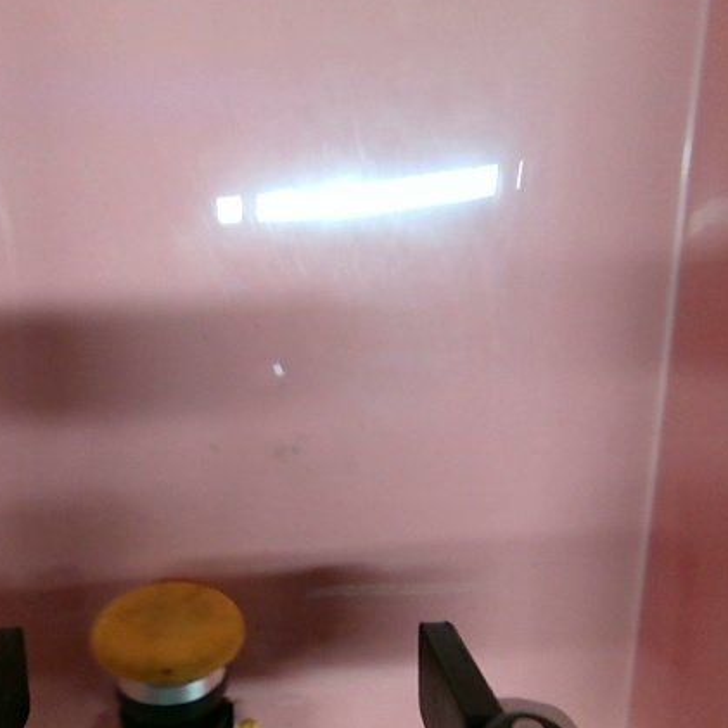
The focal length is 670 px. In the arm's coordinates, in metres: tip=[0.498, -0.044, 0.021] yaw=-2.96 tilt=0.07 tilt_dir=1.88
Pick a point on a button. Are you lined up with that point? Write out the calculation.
Button: at (170, 678)
Spot straight below the gripper: (225, 631)
Error right in the image ≈ -0.013 m
Error up in the image ≈ -0.007 m
Image right, in the arm's axes = (cos(yaw), sin(yaw)) = (cos(-2.96), sin(-2.96)) = (-0.984, -0.181)
Image up, in the arm's axes = (-sin(yaw), cos(yaw)) = (0.181, -0.984)
Move = error right * image right + error up * image up = -0.013 * (-0.984, -0.181) + (-0.007) * (0.181, -0.984) = (0.012, 0.009) m
Goal = tip + move = (0.498, -0.044) + (0.012, 0.009) = (0.510, -0.035) m
Length of the move = sqrt(0.012^2 + 0.009^2) = 0.015 m
Lined up (within 0.02 m)? 0.015 < 0.02, so yes
